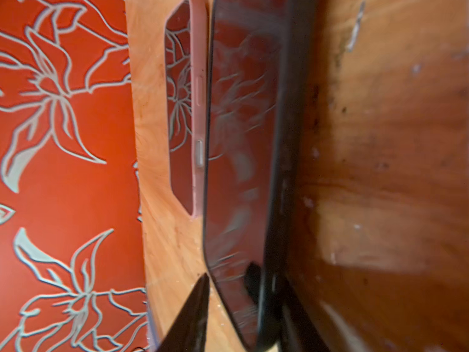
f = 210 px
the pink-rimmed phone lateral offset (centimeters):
left 3.5
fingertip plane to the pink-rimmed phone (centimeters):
10.5
